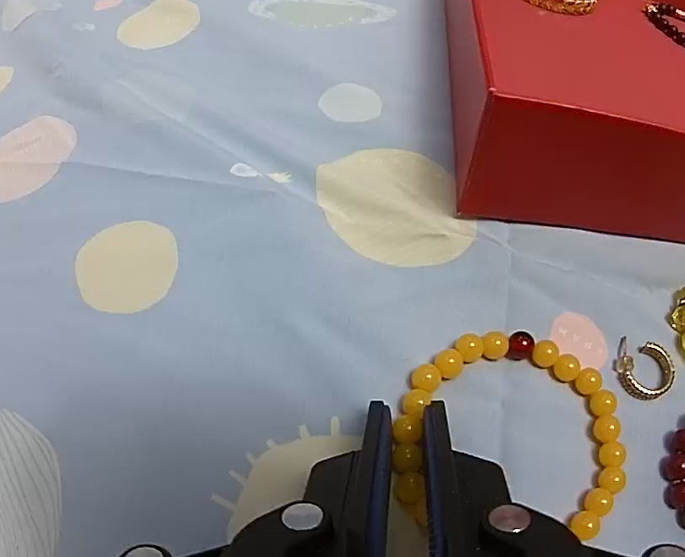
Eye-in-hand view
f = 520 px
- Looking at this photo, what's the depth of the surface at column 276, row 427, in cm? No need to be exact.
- Its depth is about 12 cm.
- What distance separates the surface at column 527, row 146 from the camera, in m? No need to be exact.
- The depth is 0.13 m.
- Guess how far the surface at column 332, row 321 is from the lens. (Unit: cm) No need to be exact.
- About 14 cm.
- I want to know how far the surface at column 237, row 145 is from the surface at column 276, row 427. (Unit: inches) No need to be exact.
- About 4 in.
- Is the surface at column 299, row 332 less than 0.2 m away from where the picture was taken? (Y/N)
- Y
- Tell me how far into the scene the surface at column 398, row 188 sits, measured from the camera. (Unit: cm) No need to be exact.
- It's roughly 17 cm from the lens.
